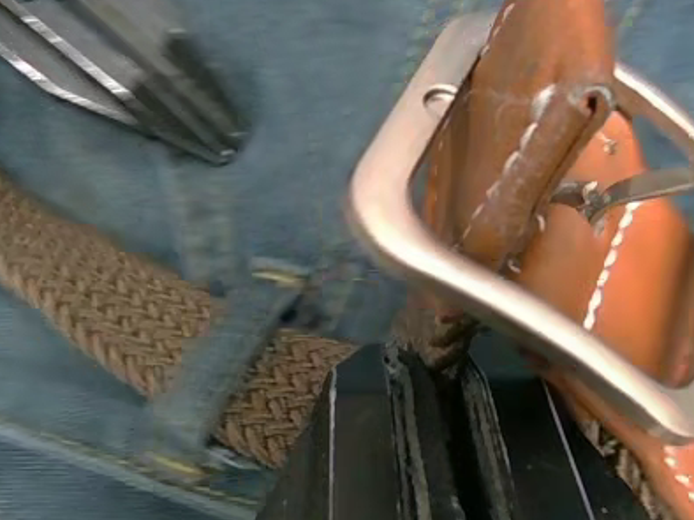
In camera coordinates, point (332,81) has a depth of 18.7 centimetres.
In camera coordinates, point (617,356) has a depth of 6.8 centimetres.
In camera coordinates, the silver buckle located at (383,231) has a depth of 6.6 centimetres.
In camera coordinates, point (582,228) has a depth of 8.1 centimetres.
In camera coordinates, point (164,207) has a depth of 17.0 centimetres.
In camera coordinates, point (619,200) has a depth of 8.6 centimetres.
